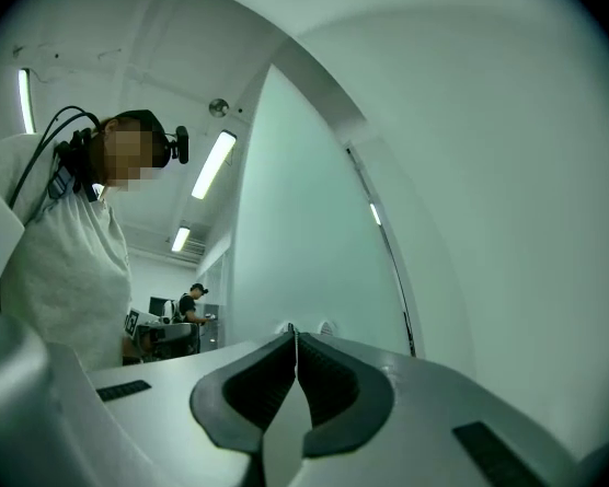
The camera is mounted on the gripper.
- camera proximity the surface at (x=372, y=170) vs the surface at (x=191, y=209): The surface at (x=372, y=170).
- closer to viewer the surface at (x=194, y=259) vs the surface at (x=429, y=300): The surface at (x=429, y=300).
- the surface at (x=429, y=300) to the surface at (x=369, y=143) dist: 43.4 in.
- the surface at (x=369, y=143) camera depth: 43.1 in.
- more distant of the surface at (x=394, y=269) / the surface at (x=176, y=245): The surface at (x=176, y=245).
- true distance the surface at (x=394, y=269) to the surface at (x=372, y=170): 26.3 in.
